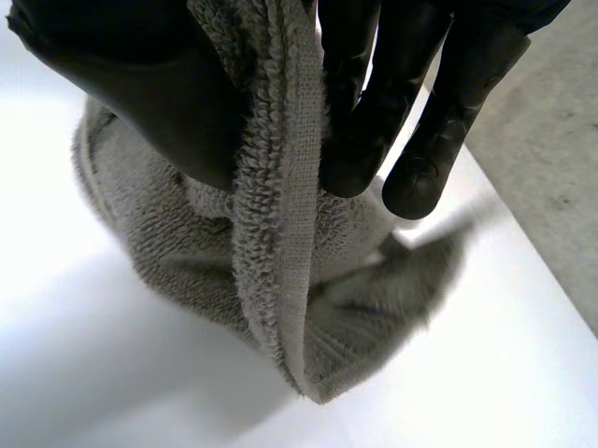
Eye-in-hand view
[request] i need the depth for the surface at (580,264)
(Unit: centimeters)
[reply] 57.8 cm
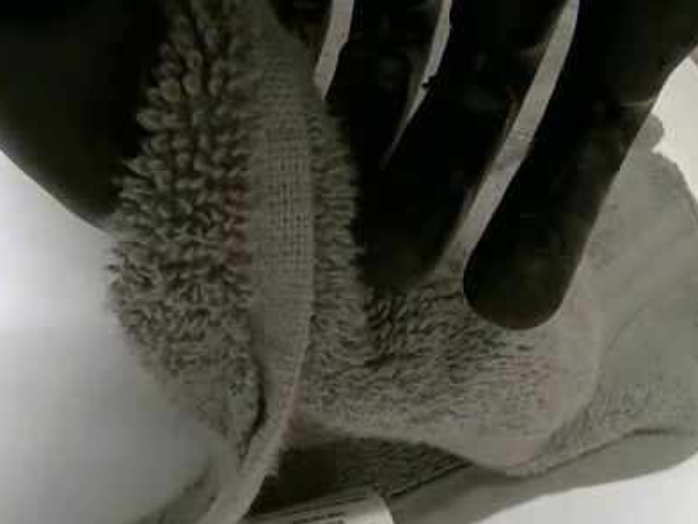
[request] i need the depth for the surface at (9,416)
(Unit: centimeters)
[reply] 22.7 cm
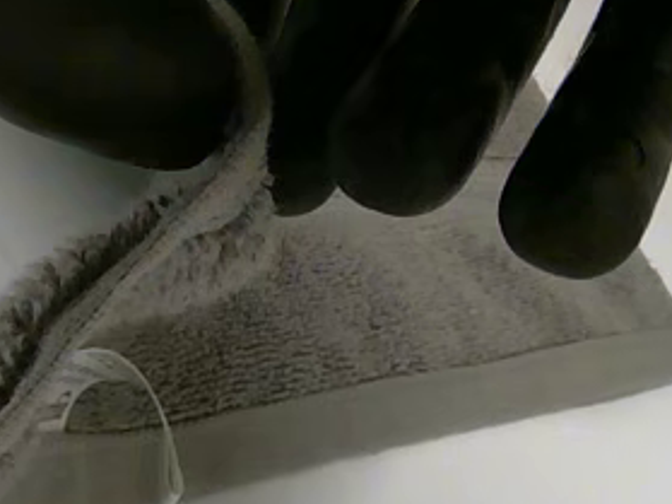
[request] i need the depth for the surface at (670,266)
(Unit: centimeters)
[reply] 50.6 cm
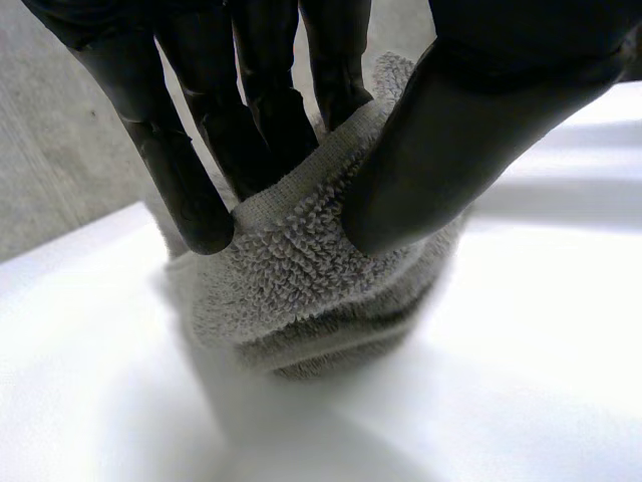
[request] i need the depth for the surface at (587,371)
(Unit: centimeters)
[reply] 24.0 cm
